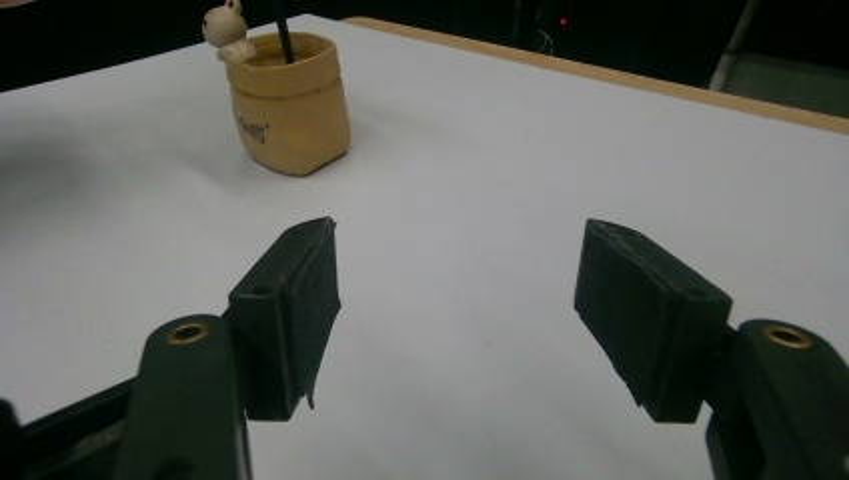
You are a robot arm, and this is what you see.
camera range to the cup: 27.2 centimeters.
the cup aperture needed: 7.6 centimeters.
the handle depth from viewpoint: 28.2 centimeters.
